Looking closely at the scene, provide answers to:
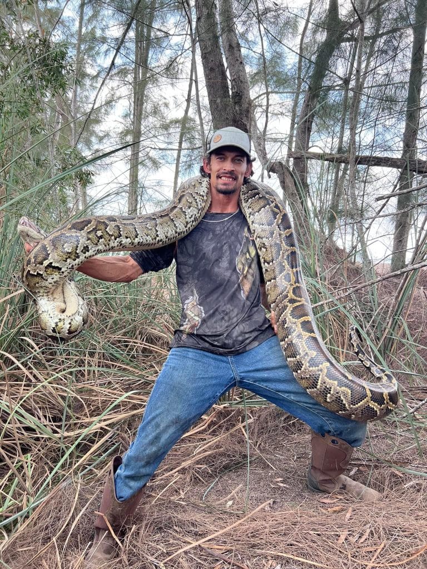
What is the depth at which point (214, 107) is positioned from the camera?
6508mm

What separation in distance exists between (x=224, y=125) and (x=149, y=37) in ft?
5.22

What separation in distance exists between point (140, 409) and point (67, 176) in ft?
12.0

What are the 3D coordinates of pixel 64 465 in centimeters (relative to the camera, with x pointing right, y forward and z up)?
(-119, 332, -145)

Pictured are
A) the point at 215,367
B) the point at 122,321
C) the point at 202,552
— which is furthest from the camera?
the point at 122,321

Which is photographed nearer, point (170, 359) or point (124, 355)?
point (170, 359)

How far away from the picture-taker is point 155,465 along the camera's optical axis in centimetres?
288

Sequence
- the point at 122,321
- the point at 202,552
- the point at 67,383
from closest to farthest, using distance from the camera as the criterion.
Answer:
the point at 202,552 < the point at 67,383 < the point at 122,321

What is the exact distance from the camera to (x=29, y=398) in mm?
3578

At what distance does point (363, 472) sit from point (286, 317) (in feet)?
4.66

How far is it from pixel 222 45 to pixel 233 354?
5421 mm

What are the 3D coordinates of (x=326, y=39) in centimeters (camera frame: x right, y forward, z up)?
(142, 520, 306)

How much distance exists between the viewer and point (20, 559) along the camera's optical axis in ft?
8.25

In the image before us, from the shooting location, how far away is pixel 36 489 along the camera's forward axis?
307 centimetres

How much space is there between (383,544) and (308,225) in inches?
130

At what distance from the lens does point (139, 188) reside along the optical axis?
17.1 ft

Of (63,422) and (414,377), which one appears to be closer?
(63,422)

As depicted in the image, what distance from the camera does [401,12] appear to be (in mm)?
4602

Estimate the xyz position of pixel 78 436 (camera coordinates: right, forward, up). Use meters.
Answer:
(-1.15, 3.53, -1.29)

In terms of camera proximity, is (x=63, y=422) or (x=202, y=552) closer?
(x=202, y=552)

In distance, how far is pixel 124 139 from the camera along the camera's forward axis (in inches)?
383

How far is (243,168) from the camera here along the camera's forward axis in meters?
3.58

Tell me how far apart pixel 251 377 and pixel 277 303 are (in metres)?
0.74
